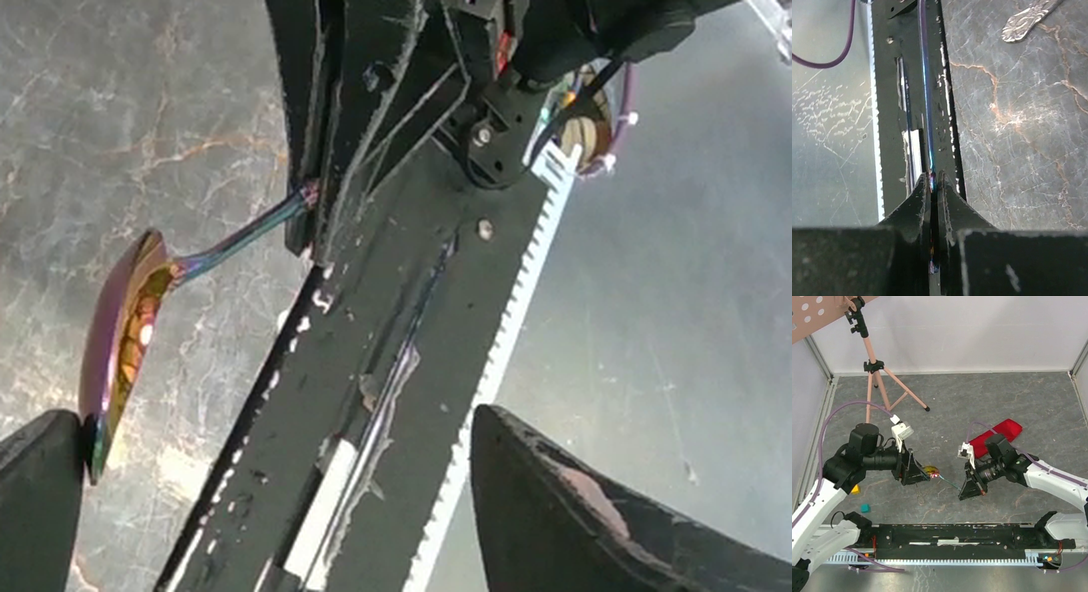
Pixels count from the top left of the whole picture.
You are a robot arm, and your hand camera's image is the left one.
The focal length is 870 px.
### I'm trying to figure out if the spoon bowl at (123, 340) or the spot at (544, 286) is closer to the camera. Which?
Looks like the spoon bowl at (123, 340).

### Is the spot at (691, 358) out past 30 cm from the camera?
Yep

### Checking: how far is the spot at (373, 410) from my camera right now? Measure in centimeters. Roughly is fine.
44 cm, roughly.

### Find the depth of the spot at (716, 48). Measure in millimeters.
Close to 728 mm.

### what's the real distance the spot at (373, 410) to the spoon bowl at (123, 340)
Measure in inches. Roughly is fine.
It's about 11 in.

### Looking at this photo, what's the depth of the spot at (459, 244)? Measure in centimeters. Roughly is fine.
It's 50 cm away.

